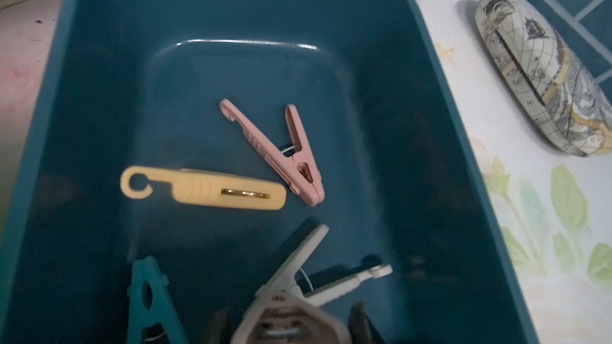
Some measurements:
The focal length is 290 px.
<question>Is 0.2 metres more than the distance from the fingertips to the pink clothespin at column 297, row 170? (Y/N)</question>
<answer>Y</answer>
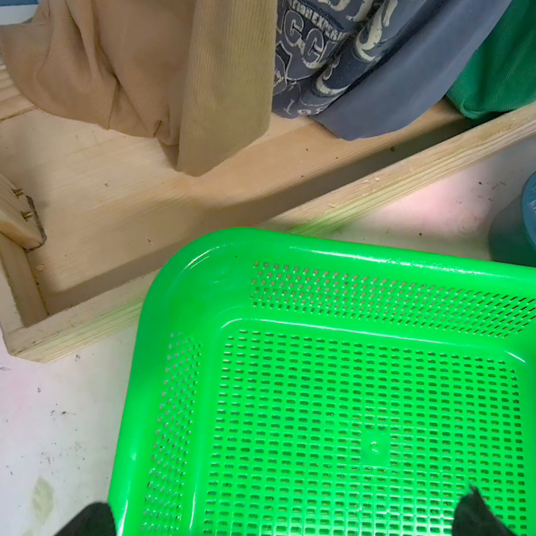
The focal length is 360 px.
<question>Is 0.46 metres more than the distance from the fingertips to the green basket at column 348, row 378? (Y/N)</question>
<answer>Y</answer>
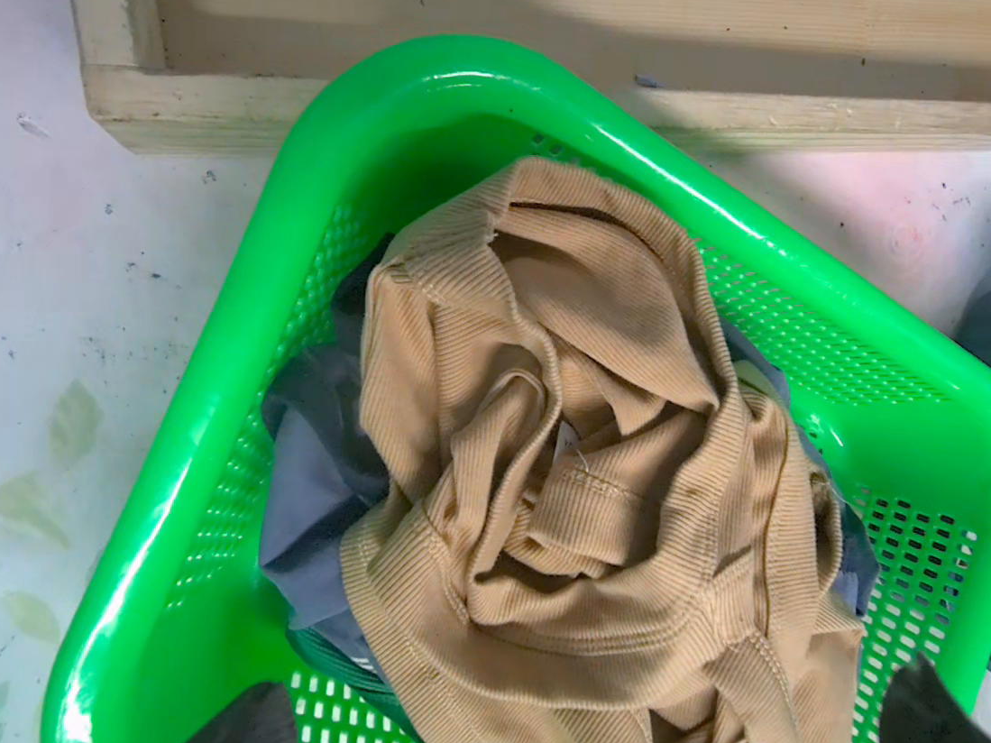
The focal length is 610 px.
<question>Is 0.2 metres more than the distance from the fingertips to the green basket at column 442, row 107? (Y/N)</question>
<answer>Y</answer>
